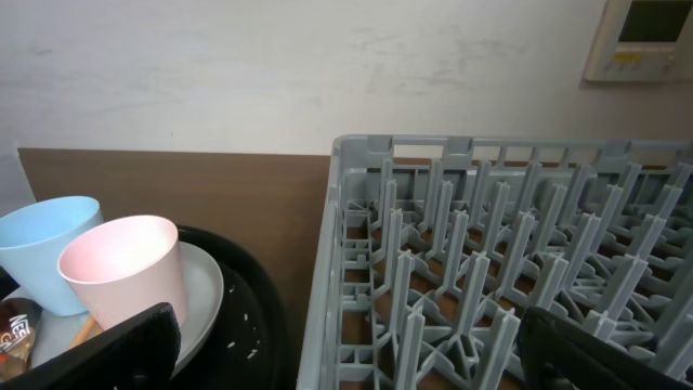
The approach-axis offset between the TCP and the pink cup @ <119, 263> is 160 millimetres.
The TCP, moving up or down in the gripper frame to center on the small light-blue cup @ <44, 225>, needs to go 81 millimetres down.
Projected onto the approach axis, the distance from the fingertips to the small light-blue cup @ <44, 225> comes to 192 millimetres.
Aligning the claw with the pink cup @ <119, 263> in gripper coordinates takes 182 millimetres to the left and 97 millimetres down.
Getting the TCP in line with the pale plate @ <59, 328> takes 236 millimetres to the left and 149 millimetres down.
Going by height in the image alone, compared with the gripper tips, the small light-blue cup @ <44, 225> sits higher.
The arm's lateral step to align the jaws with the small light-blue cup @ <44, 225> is 263 millimetres to the left.
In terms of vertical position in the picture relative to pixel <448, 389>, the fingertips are further up.
